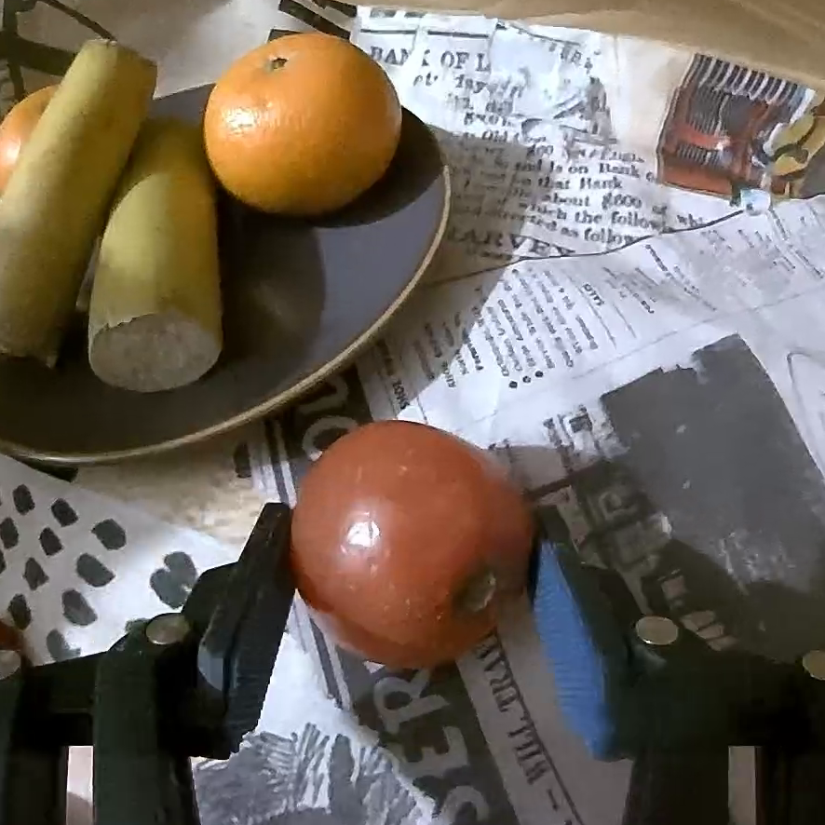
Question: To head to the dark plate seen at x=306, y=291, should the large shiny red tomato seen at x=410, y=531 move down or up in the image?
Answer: up

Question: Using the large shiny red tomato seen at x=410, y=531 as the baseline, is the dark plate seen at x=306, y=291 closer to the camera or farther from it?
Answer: farther

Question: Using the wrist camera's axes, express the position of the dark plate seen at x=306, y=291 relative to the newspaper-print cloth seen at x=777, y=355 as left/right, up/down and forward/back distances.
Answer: left 14.4 cm, up 1.8 cm and forward 1.5 cm

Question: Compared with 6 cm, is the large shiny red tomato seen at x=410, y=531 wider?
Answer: no

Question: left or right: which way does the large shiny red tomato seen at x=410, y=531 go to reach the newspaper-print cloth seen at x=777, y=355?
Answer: right

